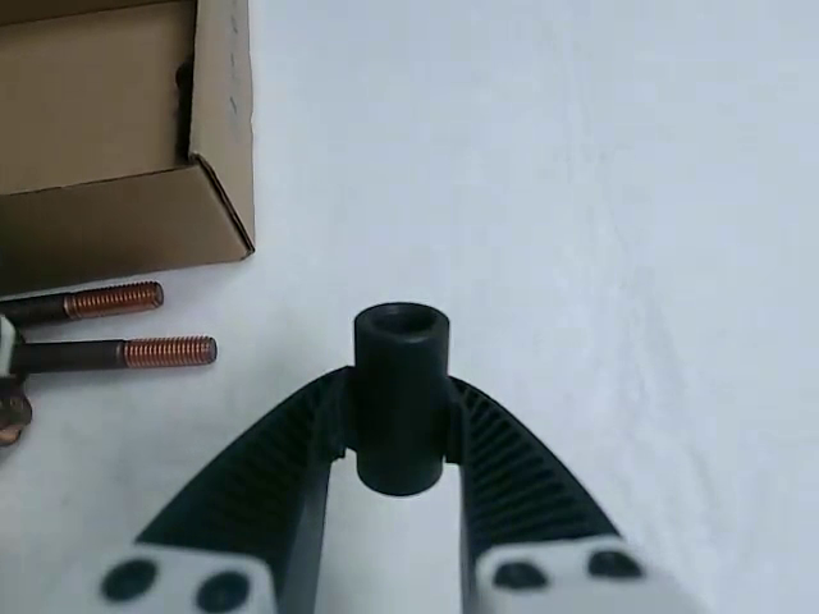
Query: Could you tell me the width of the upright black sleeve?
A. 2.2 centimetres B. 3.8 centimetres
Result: A.
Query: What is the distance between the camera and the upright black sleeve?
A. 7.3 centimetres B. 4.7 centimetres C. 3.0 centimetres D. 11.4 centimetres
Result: D.
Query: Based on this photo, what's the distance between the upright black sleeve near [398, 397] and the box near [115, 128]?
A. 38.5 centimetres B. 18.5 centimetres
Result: B.
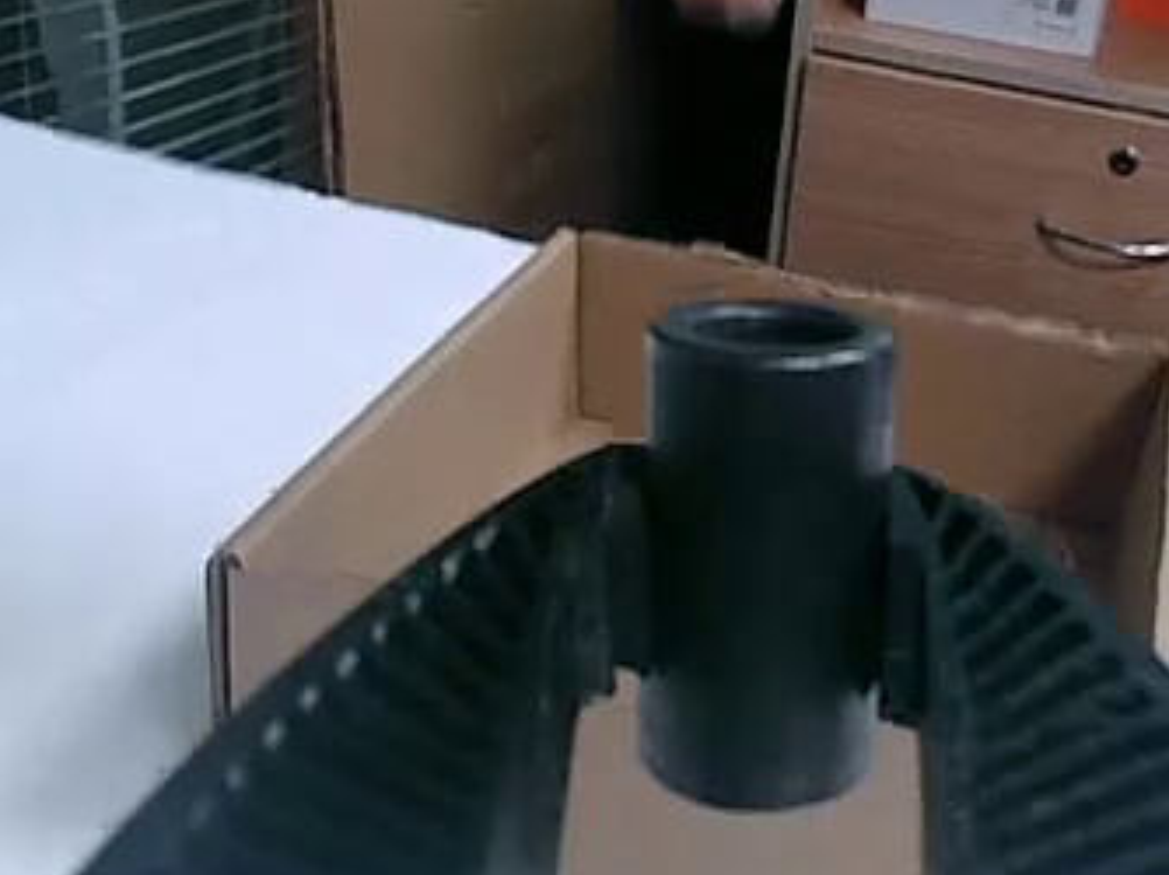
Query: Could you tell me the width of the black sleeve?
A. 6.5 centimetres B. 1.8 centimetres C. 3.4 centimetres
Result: B.
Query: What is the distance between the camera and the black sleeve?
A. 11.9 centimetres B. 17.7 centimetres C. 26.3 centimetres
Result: A.
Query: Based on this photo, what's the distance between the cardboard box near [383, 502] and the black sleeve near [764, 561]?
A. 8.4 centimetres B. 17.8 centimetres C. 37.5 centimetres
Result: B.
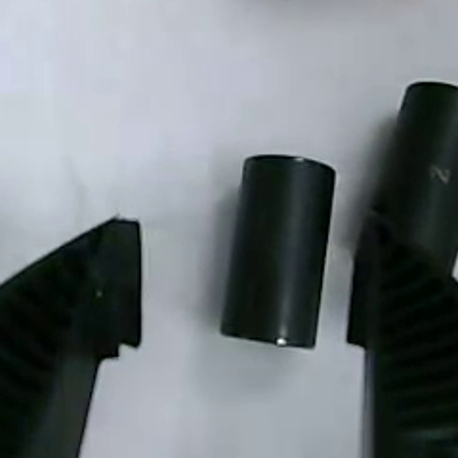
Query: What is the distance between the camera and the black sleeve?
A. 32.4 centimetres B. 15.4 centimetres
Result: B.
